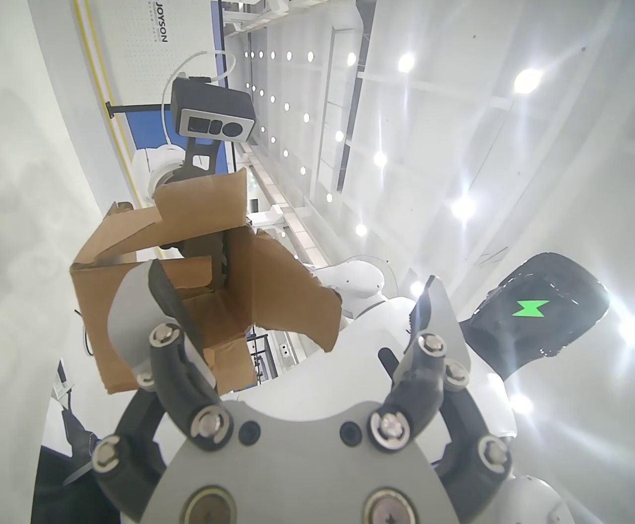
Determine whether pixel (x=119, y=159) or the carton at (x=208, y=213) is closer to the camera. the carton at (x=208, y=213)
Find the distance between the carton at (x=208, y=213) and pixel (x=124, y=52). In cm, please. 292.7 centimeters
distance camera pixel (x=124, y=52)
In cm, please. 184.8 centimeters
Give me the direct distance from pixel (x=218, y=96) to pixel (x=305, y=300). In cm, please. 18.9 centimeters
